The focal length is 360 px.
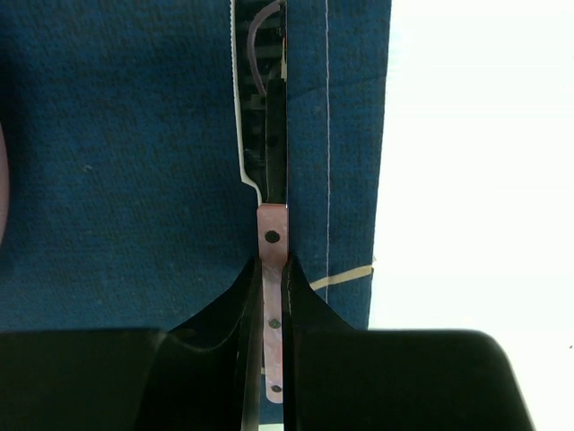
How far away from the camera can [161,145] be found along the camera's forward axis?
12.8 centimetres

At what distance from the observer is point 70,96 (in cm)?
11.9

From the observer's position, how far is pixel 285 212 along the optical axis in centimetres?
13.2

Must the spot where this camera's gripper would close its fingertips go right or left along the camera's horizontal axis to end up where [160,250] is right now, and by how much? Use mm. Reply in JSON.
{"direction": "left", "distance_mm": 50}

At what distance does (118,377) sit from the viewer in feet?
0.101

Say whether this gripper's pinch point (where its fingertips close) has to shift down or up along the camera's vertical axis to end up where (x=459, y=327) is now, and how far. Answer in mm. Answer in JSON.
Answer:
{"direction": "down", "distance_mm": 37}

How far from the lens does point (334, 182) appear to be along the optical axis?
0.448 ft

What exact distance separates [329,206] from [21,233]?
0.127 metres

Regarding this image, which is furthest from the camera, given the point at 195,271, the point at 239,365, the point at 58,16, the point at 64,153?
the point at 195,271

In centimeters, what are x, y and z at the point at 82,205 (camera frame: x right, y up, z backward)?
(-8.1, 0.5, -13.9)

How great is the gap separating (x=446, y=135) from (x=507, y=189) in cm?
3.7

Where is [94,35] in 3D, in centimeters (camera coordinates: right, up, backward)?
(-6.1, 5.7, -11.0)

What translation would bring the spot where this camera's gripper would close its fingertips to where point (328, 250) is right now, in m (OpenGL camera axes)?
(0.022, 0.005, -0.003)

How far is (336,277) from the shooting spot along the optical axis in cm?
15.8

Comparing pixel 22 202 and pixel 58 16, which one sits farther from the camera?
pixel 22 202

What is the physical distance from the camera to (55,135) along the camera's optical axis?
125 millimetres

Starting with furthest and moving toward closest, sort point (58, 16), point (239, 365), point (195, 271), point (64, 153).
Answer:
point (195, 271) > point (64, 153) > point (58, 16) > point (239, 365)

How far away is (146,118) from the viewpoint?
0.404 ft

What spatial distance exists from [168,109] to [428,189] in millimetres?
102

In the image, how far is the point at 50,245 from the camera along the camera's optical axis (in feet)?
0.486

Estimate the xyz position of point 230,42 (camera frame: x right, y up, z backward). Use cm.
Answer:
(-1.9, 5.6, -11.2)

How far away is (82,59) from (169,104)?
30 millimetres

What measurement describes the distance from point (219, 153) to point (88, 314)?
10.6cm

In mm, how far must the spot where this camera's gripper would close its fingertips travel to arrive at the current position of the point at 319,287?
25

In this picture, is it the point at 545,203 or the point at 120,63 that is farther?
the point at 545,203

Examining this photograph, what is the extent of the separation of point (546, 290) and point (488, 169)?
79 mm
